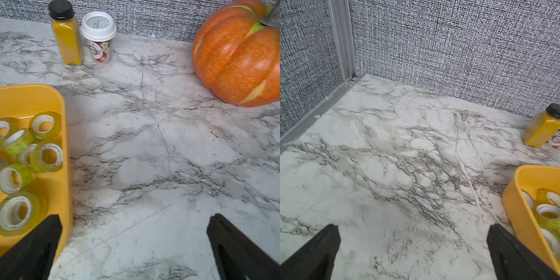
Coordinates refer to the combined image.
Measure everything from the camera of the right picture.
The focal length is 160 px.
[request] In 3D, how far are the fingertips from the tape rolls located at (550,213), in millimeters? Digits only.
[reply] 319
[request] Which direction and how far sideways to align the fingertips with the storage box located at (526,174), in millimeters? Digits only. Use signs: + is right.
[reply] 206
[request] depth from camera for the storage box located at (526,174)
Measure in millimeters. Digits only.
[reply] 279
